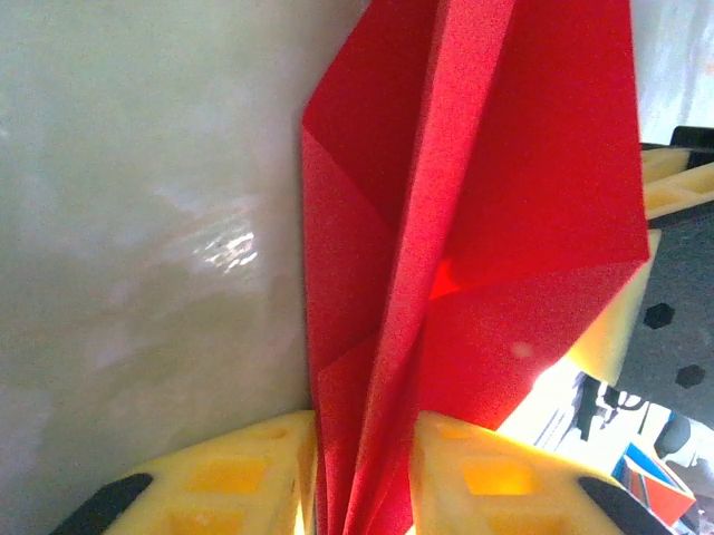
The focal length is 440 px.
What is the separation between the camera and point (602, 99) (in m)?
0.075

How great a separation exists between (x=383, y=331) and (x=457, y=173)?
3.1 centimetres

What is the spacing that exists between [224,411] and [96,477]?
0.021 metres

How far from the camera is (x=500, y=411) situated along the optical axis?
9.1cm

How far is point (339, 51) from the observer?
72 millimetres

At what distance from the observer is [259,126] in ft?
0.215

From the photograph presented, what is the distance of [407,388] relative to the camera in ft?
0.293

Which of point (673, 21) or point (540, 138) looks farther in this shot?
point (673, 21)

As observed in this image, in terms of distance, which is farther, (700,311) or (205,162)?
(700,311)

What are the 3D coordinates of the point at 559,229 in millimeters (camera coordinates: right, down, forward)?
(38, -7, 81)

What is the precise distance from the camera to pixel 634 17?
0.167m

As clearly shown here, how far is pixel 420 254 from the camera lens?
0.076 m

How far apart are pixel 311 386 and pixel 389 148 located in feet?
0.160

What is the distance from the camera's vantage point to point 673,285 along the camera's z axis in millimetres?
85

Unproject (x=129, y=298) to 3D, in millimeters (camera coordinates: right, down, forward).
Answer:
(-31, 4, 59)

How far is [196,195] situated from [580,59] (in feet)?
0.224

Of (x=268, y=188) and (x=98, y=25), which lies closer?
(x=98, y=25)

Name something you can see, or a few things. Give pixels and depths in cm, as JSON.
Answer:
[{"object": "paper plane", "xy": [491, 223], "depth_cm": 8.5}]
